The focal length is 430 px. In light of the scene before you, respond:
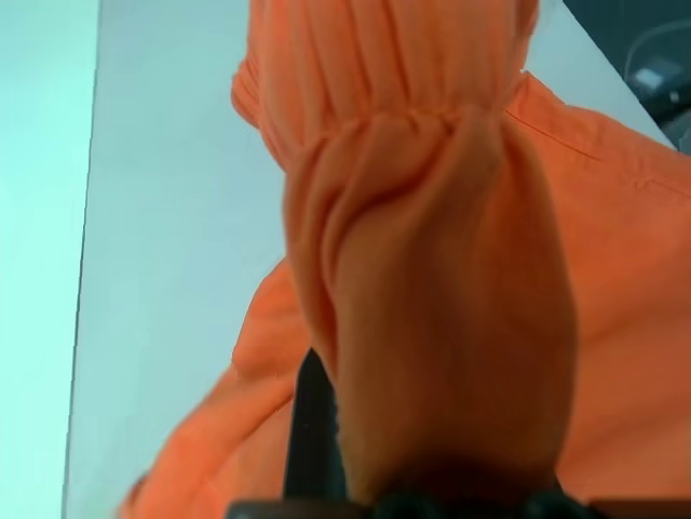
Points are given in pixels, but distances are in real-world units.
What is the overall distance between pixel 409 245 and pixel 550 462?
0.044 meters

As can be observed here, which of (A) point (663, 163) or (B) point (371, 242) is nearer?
(B) point (371, 242)

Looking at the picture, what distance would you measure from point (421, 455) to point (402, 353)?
0.017m

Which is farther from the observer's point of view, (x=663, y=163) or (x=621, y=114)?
(x=621, y=114)

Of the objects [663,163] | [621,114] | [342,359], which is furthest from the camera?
[621,114]

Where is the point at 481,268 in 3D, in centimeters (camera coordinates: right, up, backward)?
(2.6, -0.1, -8.0)

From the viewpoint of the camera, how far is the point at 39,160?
0.354 metres

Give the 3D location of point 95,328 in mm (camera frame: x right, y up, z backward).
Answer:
(-159, -43, -274)

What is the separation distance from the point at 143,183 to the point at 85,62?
0.598ft

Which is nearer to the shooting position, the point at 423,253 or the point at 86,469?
the point at 423,253

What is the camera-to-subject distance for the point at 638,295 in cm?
16.9

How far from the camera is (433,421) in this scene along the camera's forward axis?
6.9cm

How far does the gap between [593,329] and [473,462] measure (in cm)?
12.4

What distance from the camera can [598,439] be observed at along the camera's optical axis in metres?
0.152

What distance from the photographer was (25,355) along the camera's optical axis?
0.902 ft

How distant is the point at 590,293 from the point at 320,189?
0.141 meters

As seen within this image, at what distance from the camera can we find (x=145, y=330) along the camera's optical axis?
10.45 inches

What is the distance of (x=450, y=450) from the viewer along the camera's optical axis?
2.73 inches

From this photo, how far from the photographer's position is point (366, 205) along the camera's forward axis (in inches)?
3.12

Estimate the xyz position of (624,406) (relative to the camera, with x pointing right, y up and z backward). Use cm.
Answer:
(10.5, -5.4, -15.5)

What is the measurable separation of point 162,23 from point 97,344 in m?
0.306

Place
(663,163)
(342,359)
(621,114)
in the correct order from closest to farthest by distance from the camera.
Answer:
(342,359) → (663,163) → (621,114)

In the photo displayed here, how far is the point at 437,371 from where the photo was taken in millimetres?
71
